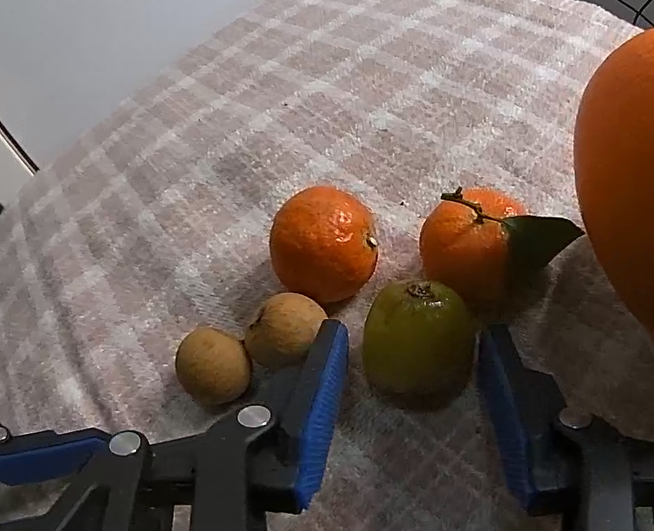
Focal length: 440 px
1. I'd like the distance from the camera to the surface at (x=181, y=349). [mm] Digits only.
139
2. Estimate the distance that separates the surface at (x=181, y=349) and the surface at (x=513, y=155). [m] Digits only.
0.150
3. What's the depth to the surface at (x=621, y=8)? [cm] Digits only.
36.8
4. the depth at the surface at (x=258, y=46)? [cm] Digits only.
27.3
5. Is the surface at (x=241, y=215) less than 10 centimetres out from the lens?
no
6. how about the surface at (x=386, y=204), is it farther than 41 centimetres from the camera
no
